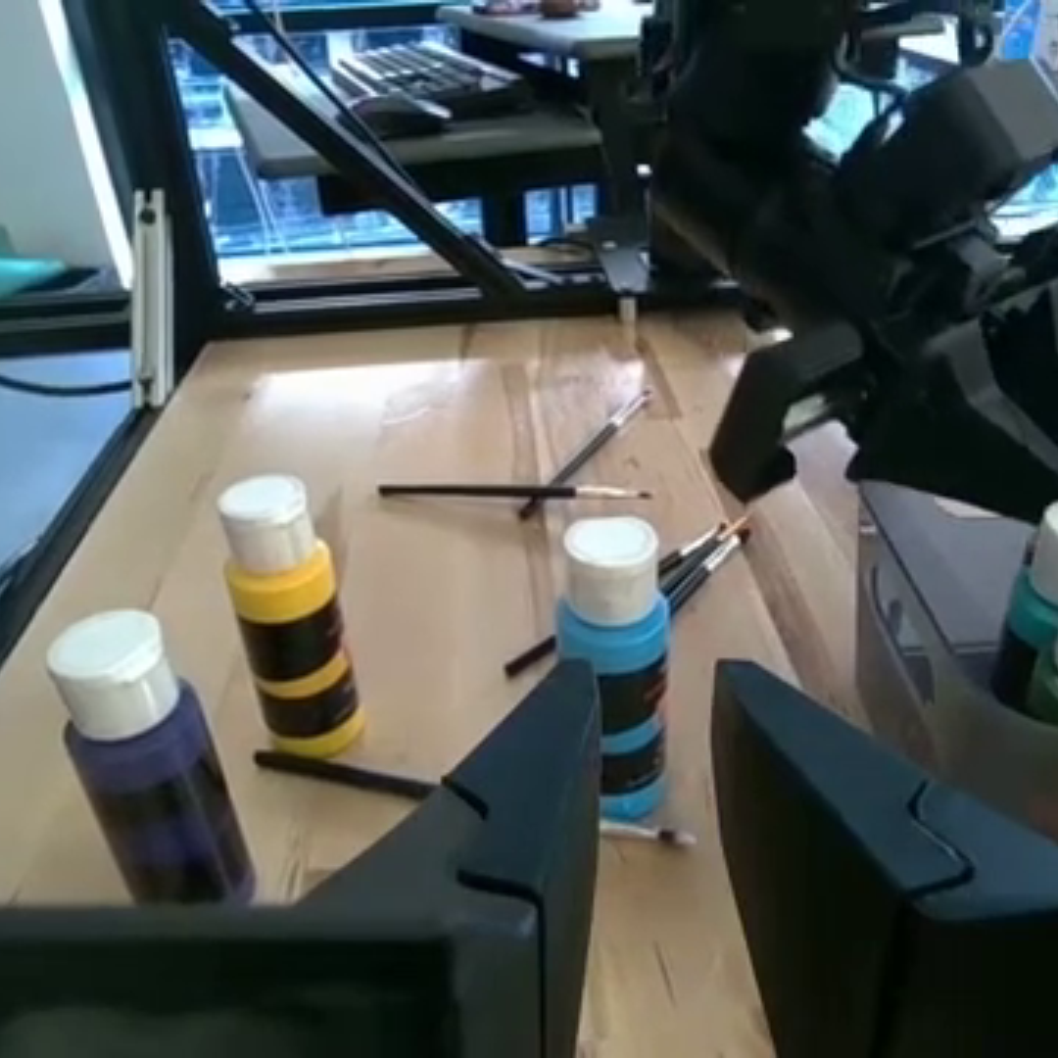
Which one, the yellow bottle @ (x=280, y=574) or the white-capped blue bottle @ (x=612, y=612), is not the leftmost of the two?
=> the white-capped blue bottle
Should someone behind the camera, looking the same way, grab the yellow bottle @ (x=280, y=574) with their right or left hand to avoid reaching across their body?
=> left
